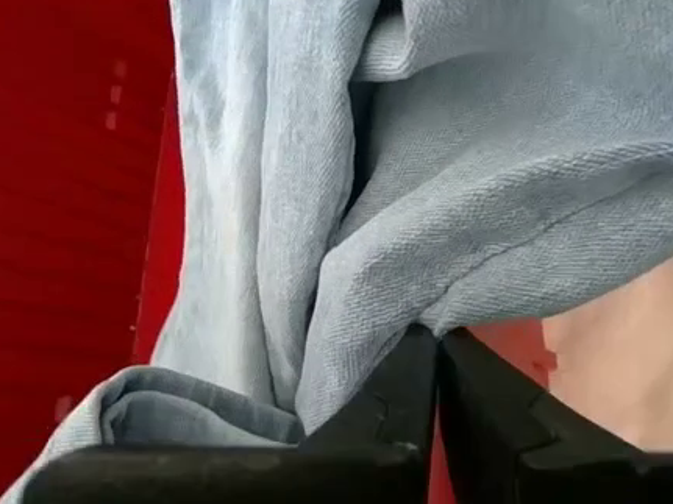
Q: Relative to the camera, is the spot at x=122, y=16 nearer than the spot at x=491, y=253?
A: no
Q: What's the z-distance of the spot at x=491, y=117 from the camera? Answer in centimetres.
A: 10.8 centimetres
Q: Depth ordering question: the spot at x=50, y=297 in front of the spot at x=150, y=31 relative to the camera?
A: yes
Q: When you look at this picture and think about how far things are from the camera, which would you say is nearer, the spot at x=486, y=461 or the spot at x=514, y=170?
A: the spot at x=486, y=461
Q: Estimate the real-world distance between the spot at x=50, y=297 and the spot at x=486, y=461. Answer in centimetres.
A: 47.1 centimetres
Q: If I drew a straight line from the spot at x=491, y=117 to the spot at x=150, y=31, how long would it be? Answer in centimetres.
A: 57.4 centimetres
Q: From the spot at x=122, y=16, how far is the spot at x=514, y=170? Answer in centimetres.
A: 58.6 centimetres
